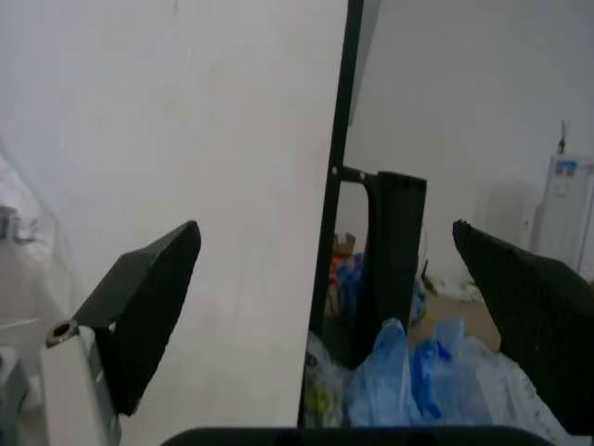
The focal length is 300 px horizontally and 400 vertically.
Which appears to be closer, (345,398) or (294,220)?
(294,220)

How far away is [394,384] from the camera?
0.656 m

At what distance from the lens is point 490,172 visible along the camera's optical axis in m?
2.475

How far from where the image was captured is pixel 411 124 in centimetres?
220.8

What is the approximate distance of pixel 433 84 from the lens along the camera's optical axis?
219.3 cm

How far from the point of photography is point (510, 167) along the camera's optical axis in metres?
2.545

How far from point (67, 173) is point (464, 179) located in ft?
8.440

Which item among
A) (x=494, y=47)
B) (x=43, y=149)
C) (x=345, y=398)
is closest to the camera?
(x=43, y=149)

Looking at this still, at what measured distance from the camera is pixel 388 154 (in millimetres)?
2176

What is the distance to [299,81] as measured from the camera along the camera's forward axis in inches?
17.81

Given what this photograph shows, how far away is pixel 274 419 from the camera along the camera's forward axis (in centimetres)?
50.4

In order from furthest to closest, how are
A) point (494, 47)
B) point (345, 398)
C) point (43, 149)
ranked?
point (494, 47) > point (345, 398) > point (43, 149)

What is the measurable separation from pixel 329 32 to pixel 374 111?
5.861ft

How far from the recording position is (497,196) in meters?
2.547

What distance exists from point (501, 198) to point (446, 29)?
3.942 feet

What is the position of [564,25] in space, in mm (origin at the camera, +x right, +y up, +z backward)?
(2166, 1195, -2335)

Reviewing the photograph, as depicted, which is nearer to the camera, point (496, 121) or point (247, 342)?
point (247, 342)

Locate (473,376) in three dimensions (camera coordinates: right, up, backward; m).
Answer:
(0.374, -0.232, -0.607)

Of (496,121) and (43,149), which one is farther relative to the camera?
(496,121)

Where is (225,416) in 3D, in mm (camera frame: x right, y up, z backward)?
(-108, -229, -479)

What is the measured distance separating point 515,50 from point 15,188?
10.357 feet

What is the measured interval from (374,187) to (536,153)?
267.7 centimetres

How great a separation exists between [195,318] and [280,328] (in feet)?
0.440
